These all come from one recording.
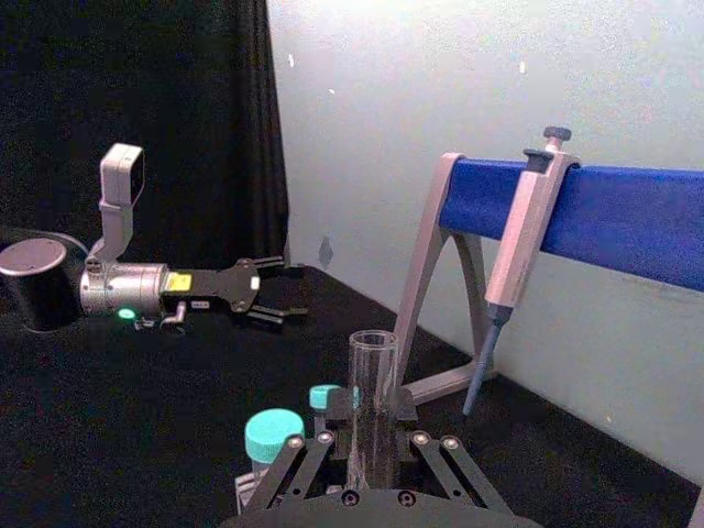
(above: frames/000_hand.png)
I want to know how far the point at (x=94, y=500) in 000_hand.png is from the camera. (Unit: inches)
approximately 13.9 inches
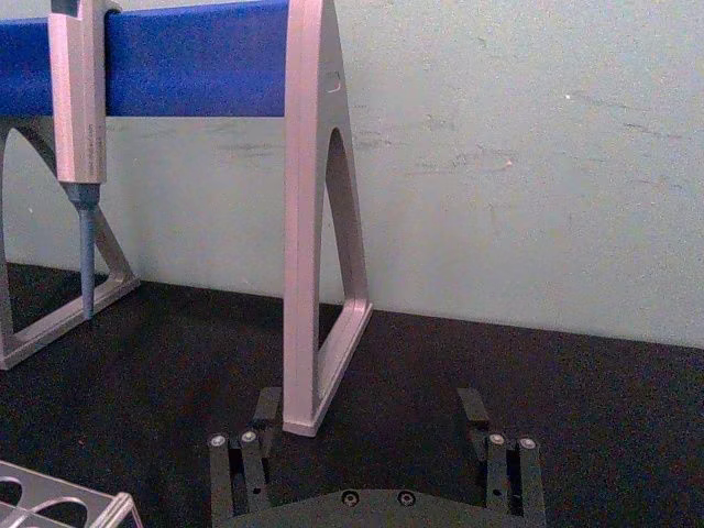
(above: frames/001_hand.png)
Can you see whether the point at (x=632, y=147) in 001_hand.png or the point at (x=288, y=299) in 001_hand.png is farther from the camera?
the point at (x=632, y=147) in 001_hand.png
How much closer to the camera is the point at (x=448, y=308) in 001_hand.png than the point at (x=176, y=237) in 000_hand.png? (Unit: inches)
23.5 inches
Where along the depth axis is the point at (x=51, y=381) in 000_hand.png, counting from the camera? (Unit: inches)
approximately 21.3 inches
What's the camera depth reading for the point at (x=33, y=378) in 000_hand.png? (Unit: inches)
approximately 21.5 inches
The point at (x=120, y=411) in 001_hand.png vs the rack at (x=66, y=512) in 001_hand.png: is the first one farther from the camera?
yes
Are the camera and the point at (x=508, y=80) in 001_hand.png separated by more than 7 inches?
yes
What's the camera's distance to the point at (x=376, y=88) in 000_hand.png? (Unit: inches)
approximately 27.6 inches
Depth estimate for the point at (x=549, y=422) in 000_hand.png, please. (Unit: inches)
approximately 18.0 inches
